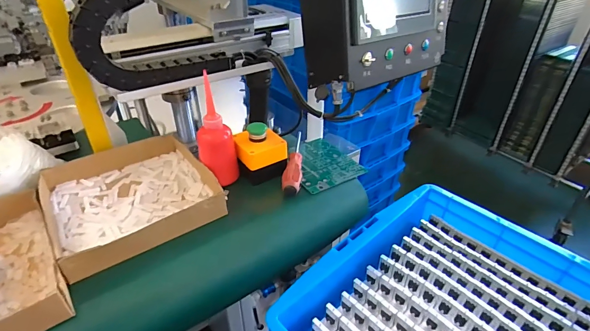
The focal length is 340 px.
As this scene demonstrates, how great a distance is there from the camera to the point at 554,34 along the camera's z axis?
177.5cm

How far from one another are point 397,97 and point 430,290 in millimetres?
800

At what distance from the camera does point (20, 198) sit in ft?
1.641

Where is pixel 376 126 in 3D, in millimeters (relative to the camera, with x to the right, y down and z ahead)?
(280, -133, 1166)

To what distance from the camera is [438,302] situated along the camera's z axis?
517 mm

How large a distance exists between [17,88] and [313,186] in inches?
34.91

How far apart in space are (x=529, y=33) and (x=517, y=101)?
1.191ft

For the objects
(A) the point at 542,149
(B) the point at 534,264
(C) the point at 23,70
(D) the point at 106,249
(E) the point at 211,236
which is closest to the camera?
(D) the point at 106,249

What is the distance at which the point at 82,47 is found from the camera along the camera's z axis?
1.580 ft

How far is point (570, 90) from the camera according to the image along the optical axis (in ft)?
5.263

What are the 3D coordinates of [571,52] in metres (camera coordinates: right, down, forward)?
(1.367, -0.562, 1.684)

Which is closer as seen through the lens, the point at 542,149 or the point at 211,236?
the point at 211,236

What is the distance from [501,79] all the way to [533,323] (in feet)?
6.016

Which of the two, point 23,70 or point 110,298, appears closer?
point 110,298

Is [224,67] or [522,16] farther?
[522,16]

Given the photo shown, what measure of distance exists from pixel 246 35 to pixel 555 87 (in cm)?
166.3

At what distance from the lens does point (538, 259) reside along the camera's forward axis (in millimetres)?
569

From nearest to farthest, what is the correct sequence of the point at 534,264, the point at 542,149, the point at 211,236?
the point at 211,236
the point at 534,264
the point at 542,149

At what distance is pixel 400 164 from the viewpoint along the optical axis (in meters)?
1.412

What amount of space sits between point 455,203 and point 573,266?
19.4cm

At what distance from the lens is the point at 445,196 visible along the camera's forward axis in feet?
2.161

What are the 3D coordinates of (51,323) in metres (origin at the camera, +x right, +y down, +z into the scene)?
(-0.260, 0.169, 0.363)

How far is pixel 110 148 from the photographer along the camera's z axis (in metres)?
0.607
